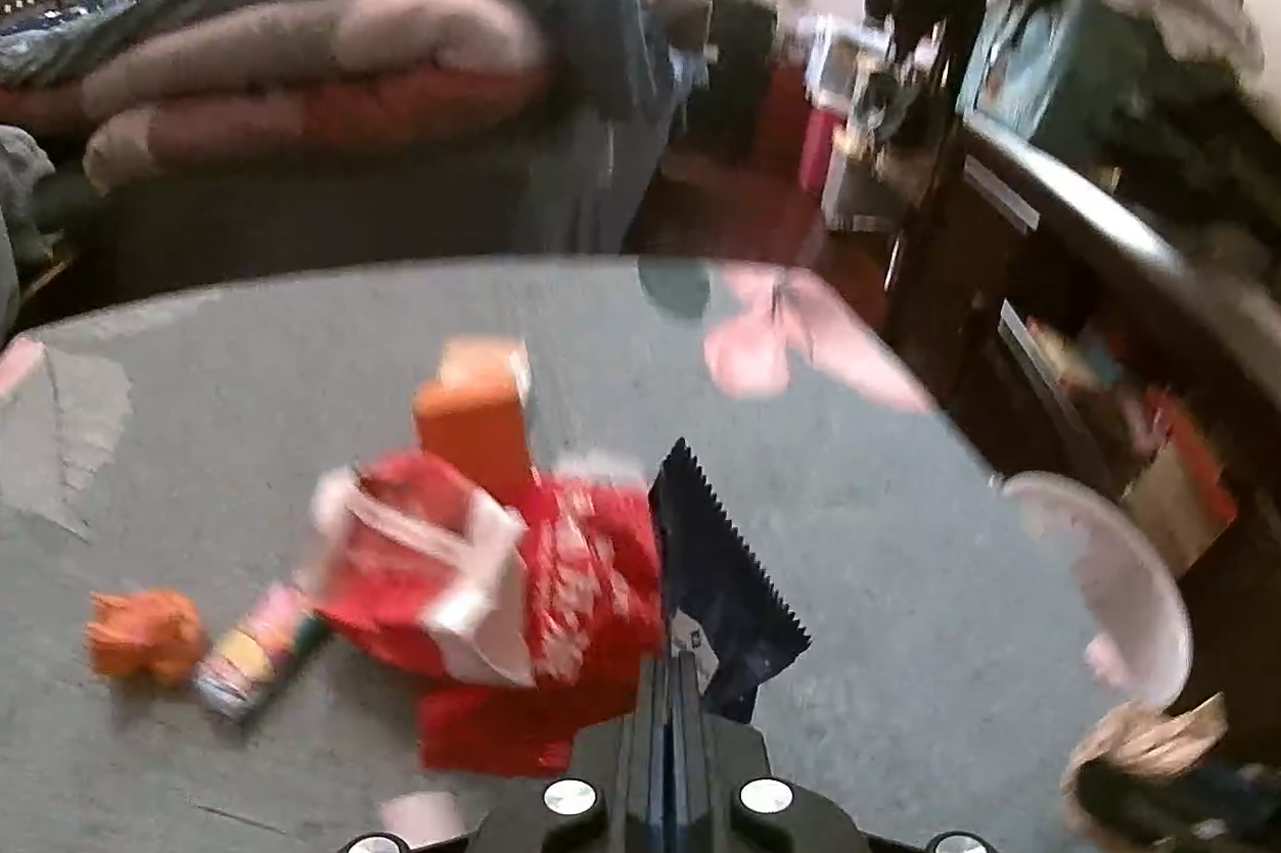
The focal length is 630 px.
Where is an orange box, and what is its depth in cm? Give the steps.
Location: (478, 411)
Edge pixels: (414, 424), (526, 421)
Size in pixels = sqrt((526 - 414)^2 + (424 - 421)^2) = 112 px
Real size ≈ 3.6 cm
Depth = focal length * real size / size in pixels = 630 * 3.6 / 112 = 20.2 cm
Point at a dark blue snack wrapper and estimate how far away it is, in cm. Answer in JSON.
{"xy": [724, 597], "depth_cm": 12.4}
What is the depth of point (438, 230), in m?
0.488
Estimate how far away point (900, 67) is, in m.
1.394
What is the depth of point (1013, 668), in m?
0.213
